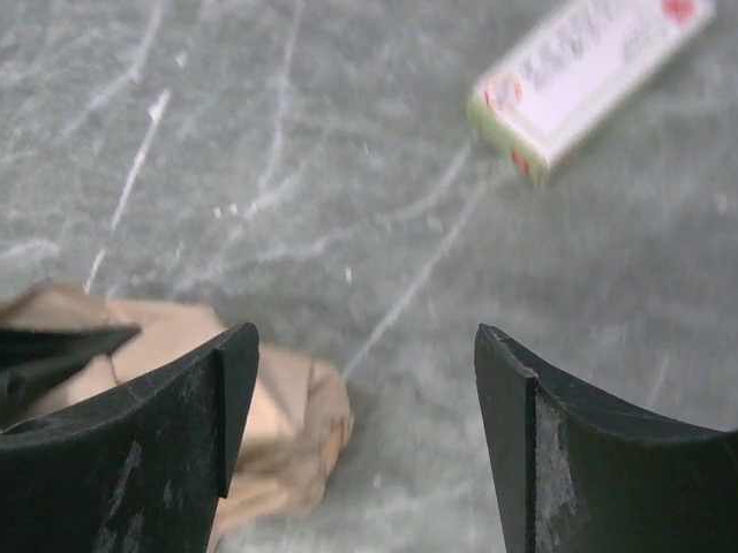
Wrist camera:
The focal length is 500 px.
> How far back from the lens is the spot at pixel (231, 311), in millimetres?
290 millimetres.
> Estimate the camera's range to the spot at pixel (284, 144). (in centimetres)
30.5 centimetres.
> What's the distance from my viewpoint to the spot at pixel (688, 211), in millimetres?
241 millimetres.
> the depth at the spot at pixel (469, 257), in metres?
0.263 metres.
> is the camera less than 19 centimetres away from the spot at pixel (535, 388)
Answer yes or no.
Yes.
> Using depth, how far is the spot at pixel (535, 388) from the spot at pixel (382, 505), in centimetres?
18.5 centimetres.
